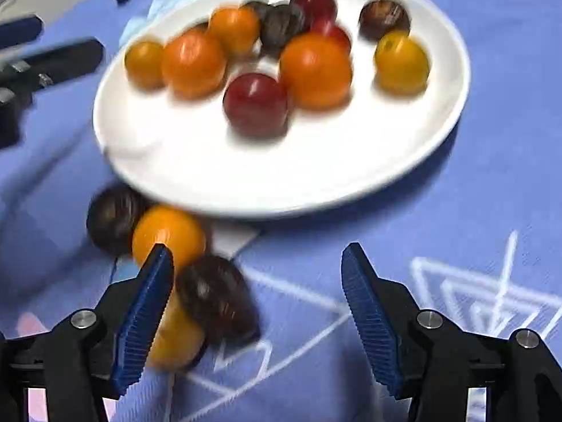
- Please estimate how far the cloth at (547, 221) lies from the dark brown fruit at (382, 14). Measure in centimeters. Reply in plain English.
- The straight-line distance between the cloth at (547, 221) and the dark brown fruit at (382, 14) is 18.3 centimeters.
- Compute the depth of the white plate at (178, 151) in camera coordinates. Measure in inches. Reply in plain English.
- The white plate at (178, 151) sits 8.8 inches from the camera.
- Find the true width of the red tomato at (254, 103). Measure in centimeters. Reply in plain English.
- The red tomato at (254, 103) has a width of 3.8 centimeters.
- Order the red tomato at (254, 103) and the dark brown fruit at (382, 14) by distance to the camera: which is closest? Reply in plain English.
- Of the red tomato at (254, 103) and the dark brown fruit at (382, 14), the lower depth value goes to the red tomato.
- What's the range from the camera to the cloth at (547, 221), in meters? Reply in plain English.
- The cloth at (547, 221) has a depth from the camera of 0.142 meters.
